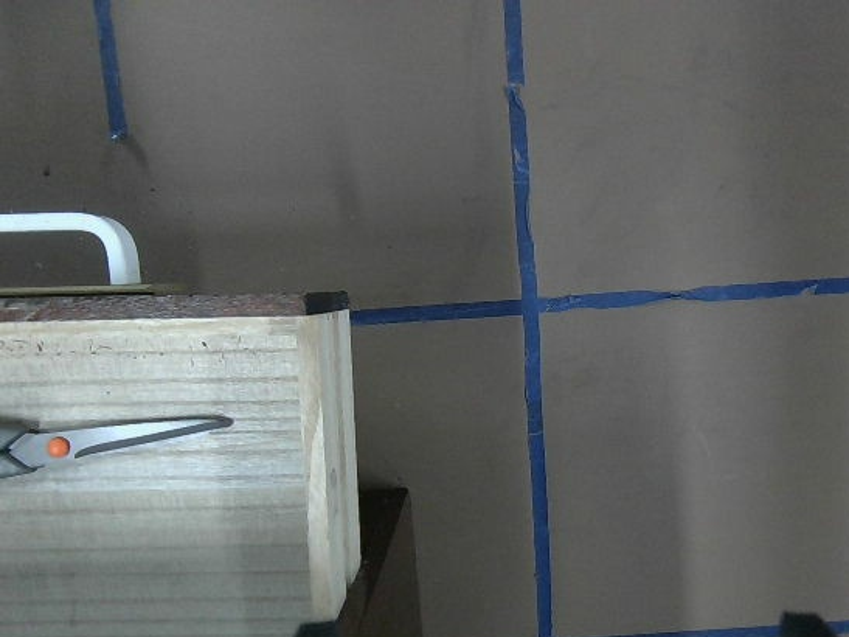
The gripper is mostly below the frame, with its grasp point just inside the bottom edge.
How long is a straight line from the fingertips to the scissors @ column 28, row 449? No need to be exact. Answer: 30 centimetres.
